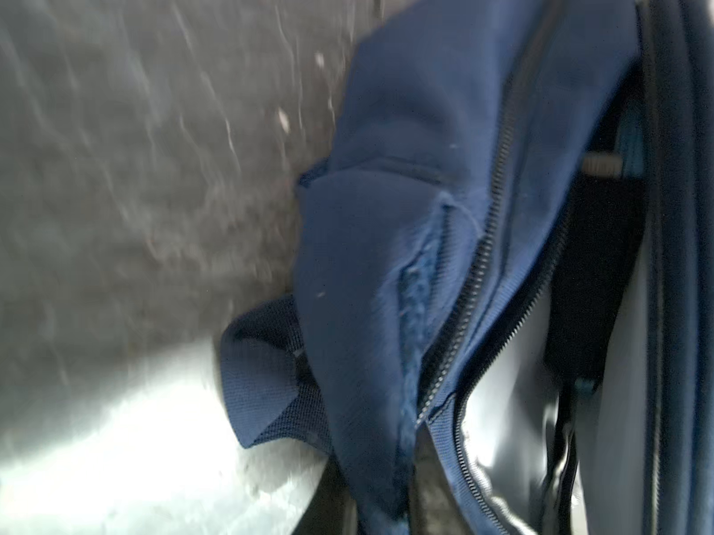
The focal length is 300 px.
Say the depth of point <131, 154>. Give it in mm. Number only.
85
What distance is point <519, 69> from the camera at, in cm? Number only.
8.9
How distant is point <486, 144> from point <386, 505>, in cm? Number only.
8.8
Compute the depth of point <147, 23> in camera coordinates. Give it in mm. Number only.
81
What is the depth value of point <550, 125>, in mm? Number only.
89
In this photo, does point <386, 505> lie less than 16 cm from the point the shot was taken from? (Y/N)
Y
